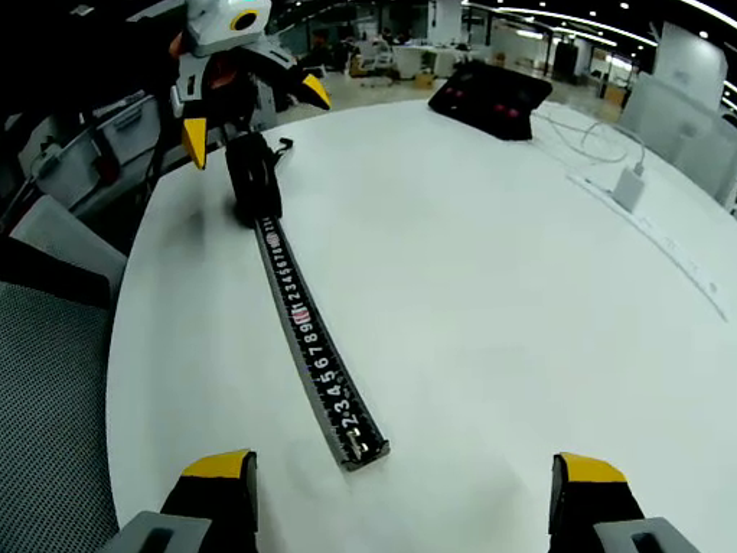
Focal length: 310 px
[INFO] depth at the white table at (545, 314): 19.0cm.
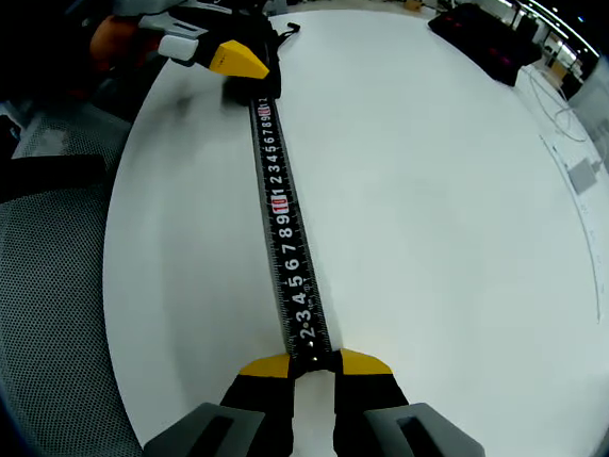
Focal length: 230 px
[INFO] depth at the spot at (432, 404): 10.0cm.
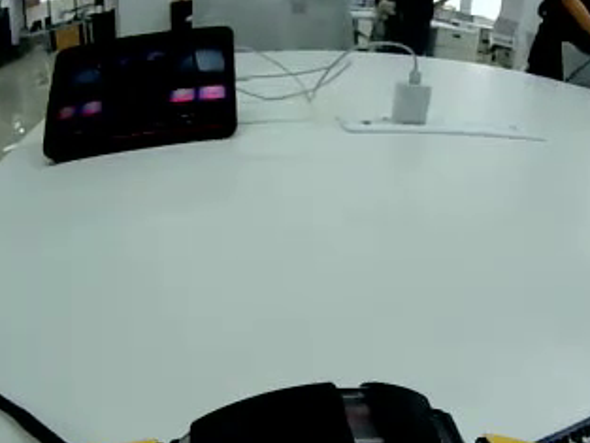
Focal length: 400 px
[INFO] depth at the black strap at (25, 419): 13.2cm.
